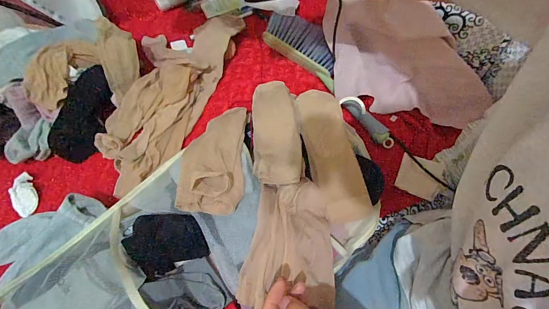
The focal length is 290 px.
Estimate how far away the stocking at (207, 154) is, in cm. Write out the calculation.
Endpoints: (234, 108), (220, 215)
True size ≈ 17.6 cm
Size in the image = sqrt((234 - 220)^2 + (215 - 108)^2) = 108 px
Depth = focal length * true size / size in the image = 290 * 17.6 / 108 = 47.3 cm
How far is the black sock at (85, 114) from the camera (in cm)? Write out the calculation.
Endpoints: (101, 66), (60, 158)
True size ≈ 18.8 cm
Size in the image = sqrt((101 - 60)^2 + (158 - 66)^2) = 101 px
Depth = focal length * true size / size in the image = 290 * 18.8 / 101 = 54.0 cm
